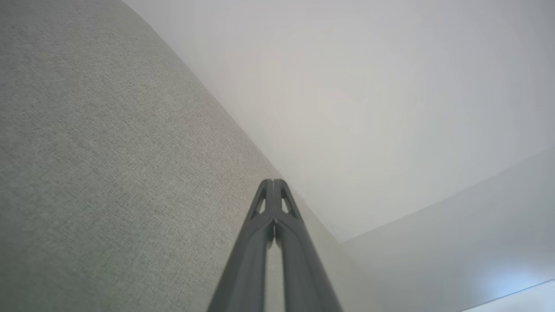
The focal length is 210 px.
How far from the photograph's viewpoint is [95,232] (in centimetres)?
15.2

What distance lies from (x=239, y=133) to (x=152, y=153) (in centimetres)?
22.5

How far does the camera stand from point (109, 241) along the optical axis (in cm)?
15.6

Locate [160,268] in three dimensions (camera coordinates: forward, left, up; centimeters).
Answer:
(17.5, 9.9, -8.7)

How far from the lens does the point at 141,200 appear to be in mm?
191

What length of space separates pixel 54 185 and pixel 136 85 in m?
0.169

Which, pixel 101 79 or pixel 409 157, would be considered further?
pixel 409 157

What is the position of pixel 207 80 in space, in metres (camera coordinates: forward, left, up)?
(0.591, 0.198, 0.239)

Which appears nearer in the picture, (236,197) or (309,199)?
(236,197)

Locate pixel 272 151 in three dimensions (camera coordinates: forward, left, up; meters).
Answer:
(0.680, 0.016, 0.046)

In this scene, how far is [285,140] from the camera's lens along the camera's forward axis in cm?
66.0

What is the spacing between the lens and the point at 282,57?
55.4 cm

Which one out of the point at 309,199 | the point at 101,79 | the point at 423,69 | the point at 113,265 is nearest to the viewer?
the point at 113,265

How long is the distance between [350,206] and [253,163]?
1.615ft

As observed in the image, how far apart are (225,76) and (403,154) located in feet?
1.907

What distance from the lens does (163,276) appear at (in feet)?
0.571

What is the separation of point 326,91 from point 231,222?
0.465m

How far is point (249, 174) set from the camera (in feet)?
1.219

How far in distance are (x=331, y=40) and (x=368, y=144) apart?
31.2cm

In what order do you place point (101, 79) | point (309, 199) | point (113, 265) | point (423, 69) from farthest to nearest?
point (309, 199) → point (423, 69) → point (101, 79) → point (113, 265)

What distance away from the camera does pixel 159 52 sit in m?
0.365

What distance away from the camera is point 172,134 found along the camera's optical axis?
26.8 centimetres

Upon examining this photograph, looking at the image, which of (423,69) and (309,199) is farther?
(309,199)
